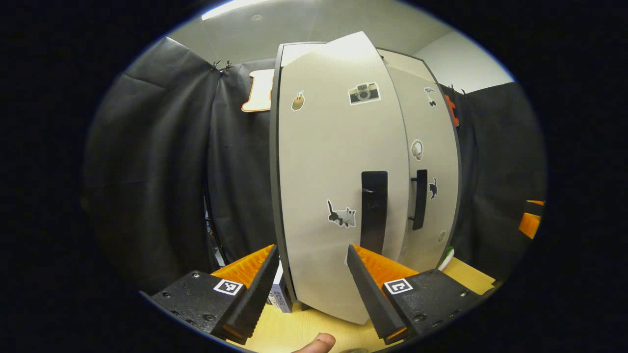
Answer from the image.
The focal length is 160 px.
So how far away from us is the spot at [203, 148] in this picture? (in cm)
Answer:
57.5 centimetres
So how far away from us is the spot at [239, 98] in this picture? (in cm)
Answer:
64.0 centimetres
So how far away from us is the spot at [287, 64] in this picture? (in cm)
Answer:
31.3 centimetres
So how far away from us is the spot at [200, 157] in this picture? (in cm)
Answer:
55.6 centimetres
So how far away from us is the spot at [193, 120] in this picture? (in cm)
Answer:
48.5 centimetres
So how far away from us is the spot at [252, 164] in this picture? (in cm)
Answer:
68.9 centimetres
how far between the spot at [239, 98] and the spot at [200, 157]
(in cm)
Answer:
38.7 centimetres
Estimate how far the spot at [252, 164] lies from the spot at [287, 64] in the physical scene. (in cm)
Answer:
51.2 centimetres
